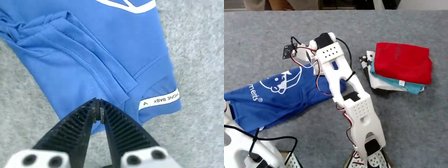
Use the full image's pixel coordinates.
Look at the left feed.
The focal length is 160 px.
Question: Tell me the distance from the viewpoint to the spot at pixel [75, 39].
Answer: ~16.0 cm.

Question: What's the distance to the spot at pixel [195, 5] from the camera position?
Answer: ~15.2 cm.

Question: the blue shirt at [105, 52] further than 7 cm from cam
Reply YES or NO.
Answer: YES.

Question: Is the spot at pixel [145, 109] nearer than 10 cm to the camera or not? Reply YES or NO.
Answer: NO.

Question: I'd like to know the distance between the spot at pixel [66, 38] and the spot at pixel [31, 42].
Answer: ~3.3 cm.

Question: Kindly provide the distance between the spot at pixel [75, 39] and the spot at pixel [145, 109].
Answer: ~10.9 cm.

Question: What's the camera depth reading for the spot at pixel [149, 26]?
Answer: ~15.3 cm.

